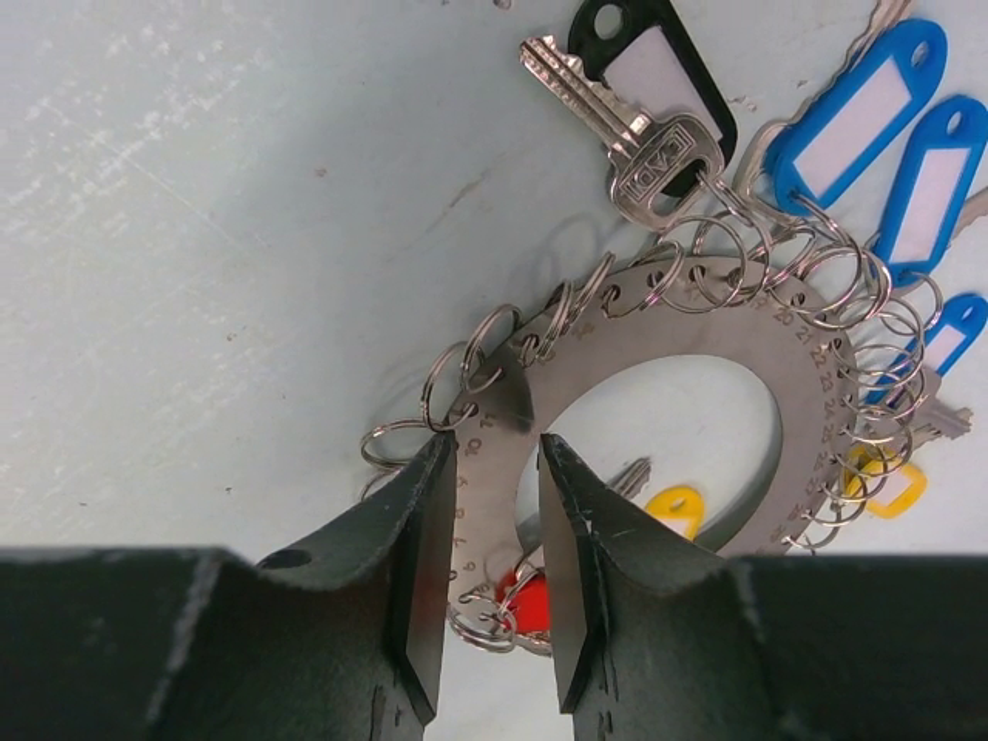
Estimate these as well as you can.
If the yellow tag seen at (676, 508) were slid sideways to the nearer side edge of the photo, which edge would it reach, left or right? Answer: Right.
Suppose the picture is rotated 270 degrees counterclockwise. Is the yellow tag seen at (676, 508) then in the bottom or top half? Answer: Bottom.
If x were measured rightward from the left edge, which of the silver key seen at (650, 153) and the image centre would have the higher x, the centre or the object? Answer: The object.
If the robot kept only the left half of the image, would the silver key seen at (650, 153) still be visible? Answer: No.
